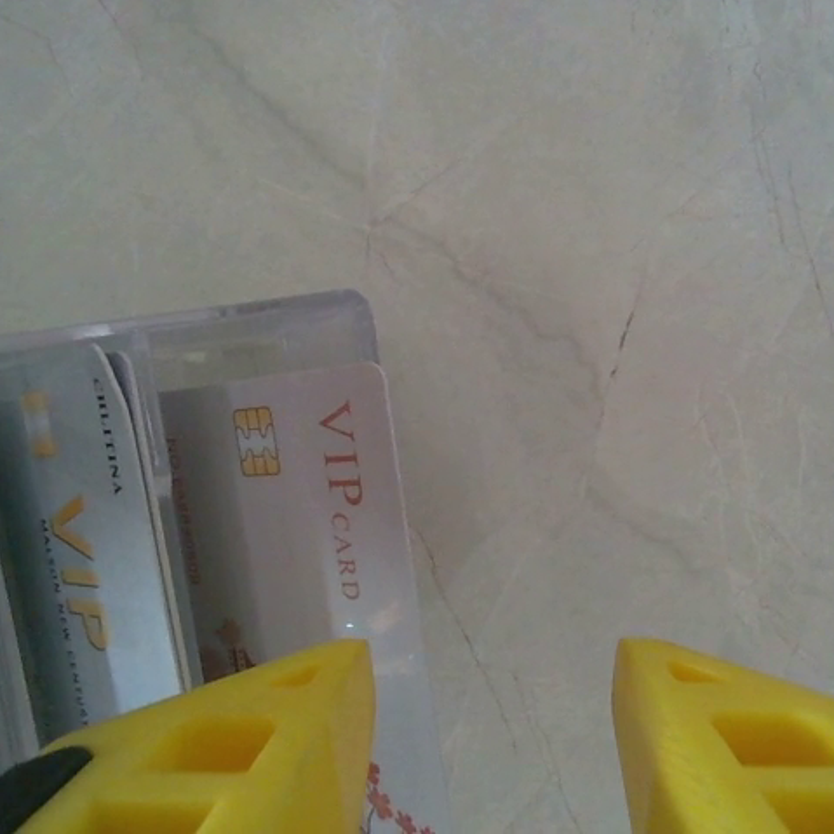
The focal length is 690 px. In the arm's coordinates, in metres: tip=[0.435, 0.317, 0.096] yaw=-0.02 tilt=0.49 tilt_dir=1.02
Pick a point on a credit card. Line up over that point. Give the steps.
Credit card: pixel (51, 420)
Going straight down, the gripper lands at: (408, 551)
Offset right in the image ≈ -0.064 m
Offset up in the image ≈ 0.036 m
Image right, in the arm's axes = (cos(yaw), sin(yaw)) = (cos(-0.02), sin(-0.02)) = (1.000, -0.020)
Image up, in the arm's axes = (-sin(yaw), cos(yaw)) = (0.020, 1.000)
Move = offset right · image right + offset up · image up = -0.064 · (1.000, -0.020) + 0.036 · (0.020, 1.000) = (-0.063, 0.037) m
New position = tip + move = (0.435, 0.317) + (-0.063, 0.037) = (0.372, 0.354) m
Length of the move = √((-0.063)² + 0.037²) = 0.073 m
Lined up before the move (within 0.02 m)? 0.073 ≥ 0.02, so no
